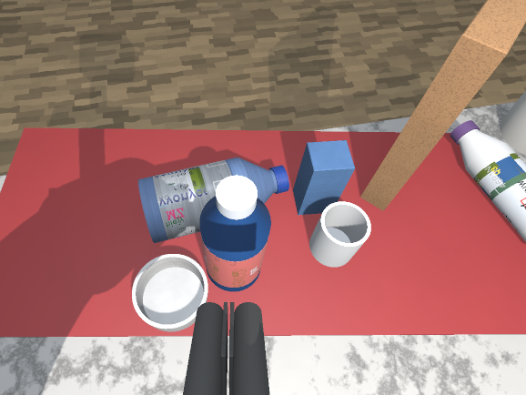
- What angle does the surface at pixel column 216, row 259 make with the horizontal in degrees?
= 90
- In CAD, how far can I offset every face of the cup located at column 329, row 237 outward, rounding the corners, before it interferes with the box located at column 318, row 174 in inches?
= 0.7
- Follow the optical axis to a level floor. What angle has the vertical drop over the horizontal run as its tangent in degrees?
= 59
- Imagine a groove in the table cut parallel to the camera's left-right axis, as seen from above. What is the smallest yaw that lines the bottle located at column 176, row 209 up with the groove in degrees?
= 19
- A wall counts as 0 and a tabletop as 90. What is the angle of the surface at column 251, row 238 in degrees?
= 29
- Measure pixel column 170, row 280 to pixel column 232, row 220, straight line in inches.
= 5.7
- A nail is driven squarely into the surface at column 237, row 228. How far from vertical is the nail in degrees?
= 61
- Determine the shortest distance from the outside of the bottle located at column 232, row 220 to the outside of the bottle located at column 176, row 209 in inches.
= 0.2
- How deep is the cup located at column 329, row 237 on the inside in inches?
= 2.1
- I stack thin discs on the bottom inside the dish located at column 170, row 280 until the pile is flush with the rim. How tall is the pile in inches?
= 1.0
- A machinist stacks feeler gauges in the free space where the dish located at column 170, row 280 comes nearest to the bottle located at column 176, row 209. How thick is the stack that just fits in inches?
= 0.6
